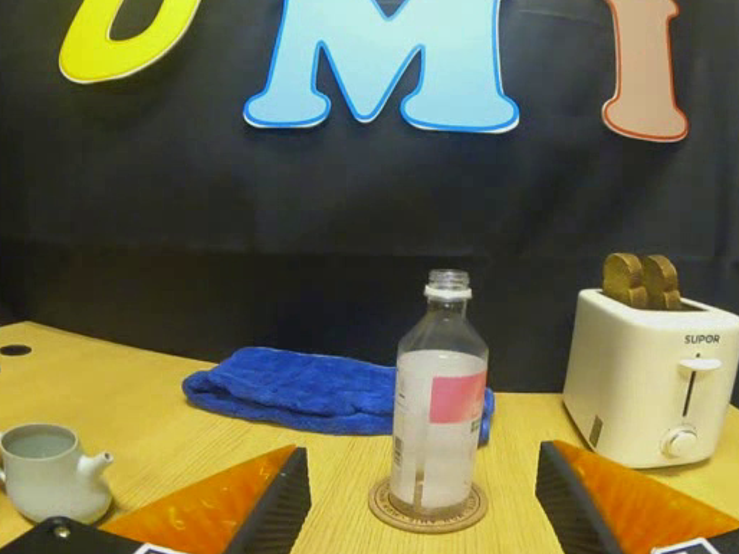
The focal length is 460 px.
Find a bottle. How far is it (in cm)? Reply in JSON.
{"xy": [444, 347], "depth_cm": 26.6}
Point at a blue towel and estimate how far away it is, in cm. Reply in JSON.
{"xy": [317, 393], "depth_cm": 44.8}
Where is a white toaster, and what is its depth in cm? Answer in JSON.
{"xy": [654, 357], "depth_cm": 32.2}
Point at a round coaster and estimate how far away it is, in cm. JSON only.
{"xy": [387, 508], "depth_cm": 28.6}
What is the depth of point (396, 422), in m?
0.282
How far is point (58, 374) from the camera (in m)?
0.425
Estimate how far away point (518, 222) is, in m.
0.559
